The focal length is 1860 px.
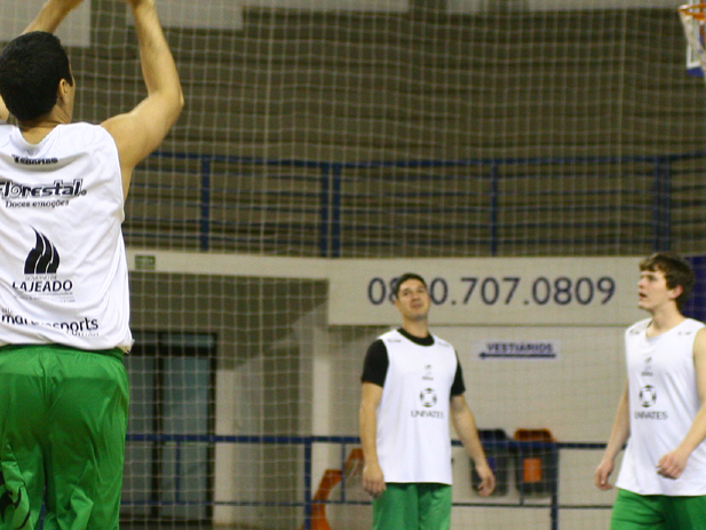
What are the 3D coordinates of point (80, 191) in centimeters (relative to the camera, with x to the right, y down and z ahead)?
(-67, -18, 452)

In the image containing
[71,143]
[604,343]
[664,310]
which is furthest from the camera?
[604,343]

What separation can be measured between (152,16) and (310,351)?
49.8 feet

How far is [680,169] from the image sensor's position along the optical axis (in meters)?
19.9

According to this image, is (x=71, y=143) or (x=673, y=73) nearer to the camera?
(x=71, y=143)

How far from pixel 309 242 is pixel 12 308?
48.7ft

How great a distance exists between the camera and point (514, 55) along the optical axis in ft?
68.1

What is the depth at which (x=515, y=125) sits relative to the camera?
67.1ft

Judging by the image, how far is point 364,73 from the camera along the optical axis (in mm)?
20360

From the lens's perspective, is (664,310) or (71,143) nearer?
(71,143)

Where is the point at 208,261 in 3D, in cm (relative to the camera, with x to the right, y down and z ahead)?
(-137, -3, 1764)

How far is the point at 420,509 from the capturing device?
9.31 metres

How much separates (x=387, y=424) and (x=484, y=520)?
34.4 feet

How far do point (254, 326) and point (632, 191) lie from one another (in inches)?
174

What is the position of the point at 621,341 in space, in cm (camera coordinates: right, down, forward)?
(269, 77, 1893)

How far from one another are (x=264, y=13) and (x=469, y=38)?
2.30m

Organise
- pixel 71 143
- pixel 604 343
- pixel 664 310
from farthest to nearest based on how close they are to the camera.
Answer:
pixel 604 343 → pixel 664 310 → pixel 71 143

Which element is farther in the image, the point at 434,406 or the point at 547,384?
the point at 547,384

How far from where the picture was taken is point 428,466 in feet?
30.6

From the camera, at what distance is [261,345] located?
808 inches

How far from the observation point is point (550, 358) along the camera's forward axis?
62.2 feet

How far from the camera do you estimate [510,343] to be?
19.0 meters

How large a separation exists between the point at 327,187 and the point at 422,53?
7.46ft
